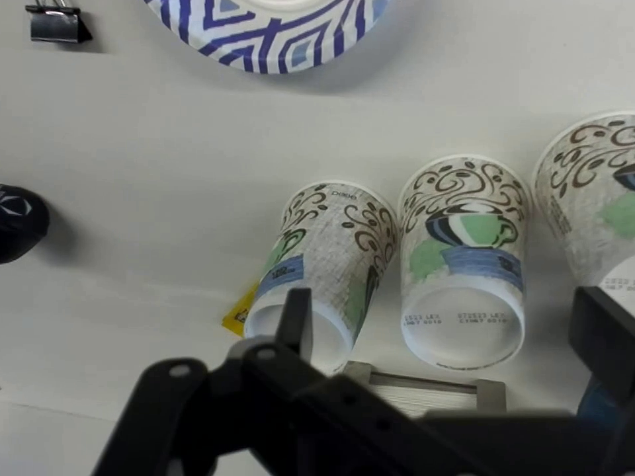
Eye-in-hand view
Seen from the camera, the spot at pixel x=19, y=88 lies at a depth of 14.0 inches.
Seen from the camera, the spot at pixel x=457, y=80 lies at a depth of 10.8 inches.
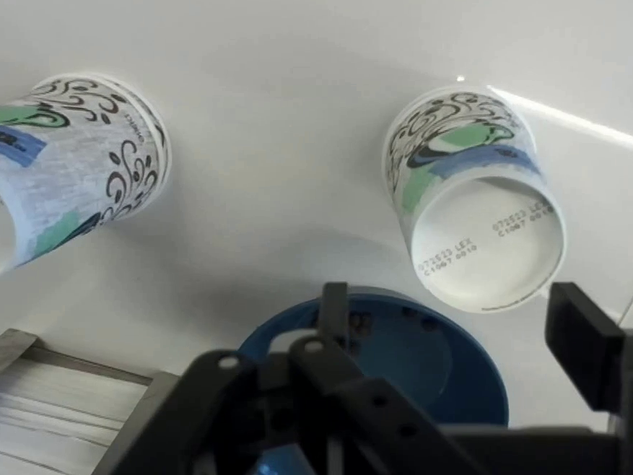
Seen from the camera, the spot at pixel x=624, y=412 lies at a depth of 3.5 inches.
Seen from the camera, the spot at pixel x=34, y=198 lies at a depth of 9.2 inches.
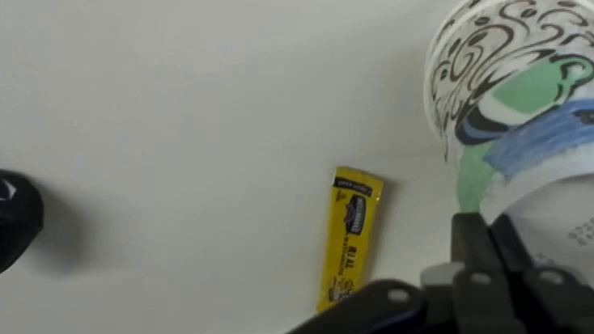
Seen from the camera, the spot at pixel x=258, y=1 lies at a depth of 11.2 inches.
Seen from the camera, the spot at pixel x=252, y=157 lies at a depth of 13.0 inches.
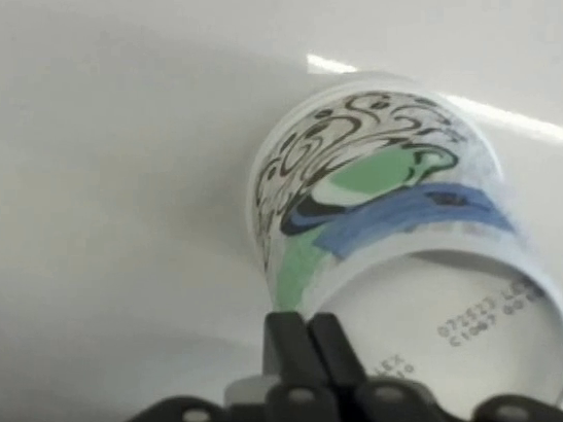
Seen from the camera, the spot at pixel x=317, y=73 lies at a depth of 10.8 inches.
Seen from the camera, the spot at pixel x=155, y=357 lies at a depth of 12.0 inches.
